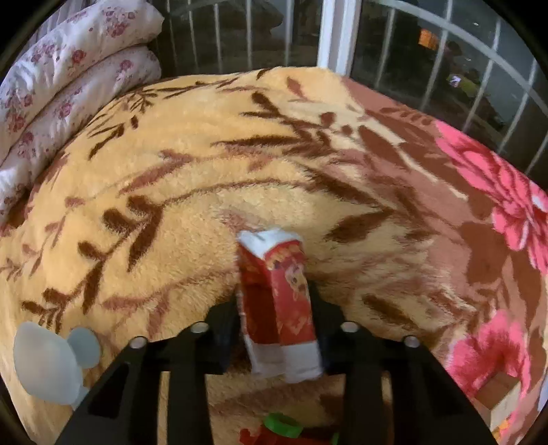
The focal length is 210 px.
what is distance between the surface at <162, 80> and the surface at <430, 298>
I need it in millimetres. ~617 mm
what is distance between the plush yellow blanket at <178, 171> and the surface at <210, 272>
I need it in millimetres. ~103 mm
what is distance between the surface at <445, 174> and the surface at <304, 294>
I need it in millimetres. ~230 mm
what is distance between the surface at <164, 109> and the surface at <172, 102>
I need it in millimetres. ~23 mm
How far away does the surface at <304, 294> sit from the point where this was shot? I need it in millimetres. ~87 mm
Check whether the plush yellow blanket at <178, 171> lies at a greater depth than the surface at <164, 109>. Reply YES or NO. NO
